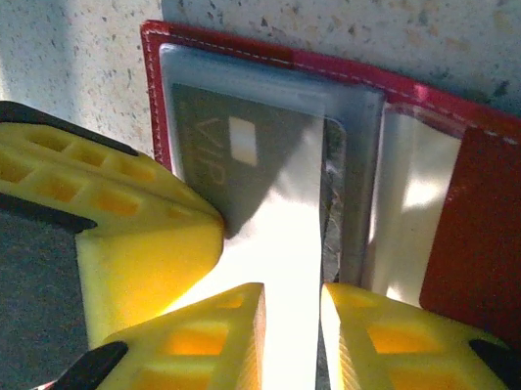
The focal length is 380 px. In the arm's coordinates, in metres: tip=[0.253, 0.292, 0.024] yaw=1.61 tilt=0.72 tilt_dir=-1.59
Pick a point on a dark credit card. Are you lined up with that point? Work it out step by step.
Dark credit card: pixel (260, 175)
Going straight down, the gripper lands at: (310, 289)
Offset right in the picture ~ -0.015 m
Offset up in the picture ~ 0.029 m
Picture right, in the arm's axes = (cos(yaw), sin(yaw)) = (cos(1.61), sin(1.61)) = (-0.039, 0.999)
Picture up, in the arm's axes = (-sin(yaw), cos(yaw)) = (-0.999, -0.039)
Move = offset right * picture right + offset up * picture up = -0.015 * (-0.039, 0.999) + 0.029 * (-0.999, -0.039) = (-0.028, -0.016) m
New position = tip + move = (0.253, 0.292) + (-0.028, -0.016) = (0.225, 0.276) m
Length of the move = sqrt((-0.028)**2 + (-0.016)**2) = 0.032 m
Lined up (within 0.02 m)? 0.032 >= 0.02, so no
